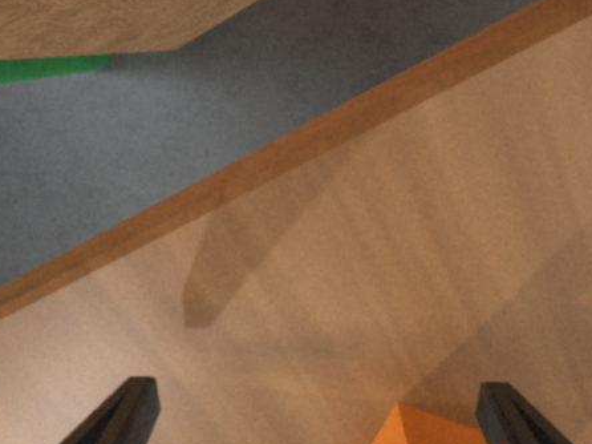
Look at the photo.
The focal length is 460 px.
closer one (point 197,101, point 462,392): point 462,392
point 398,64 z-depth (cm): 80.3
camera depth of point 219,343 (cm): 9.5
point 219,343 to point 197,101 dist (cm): 79.3
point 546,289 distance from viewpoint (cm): 8.8
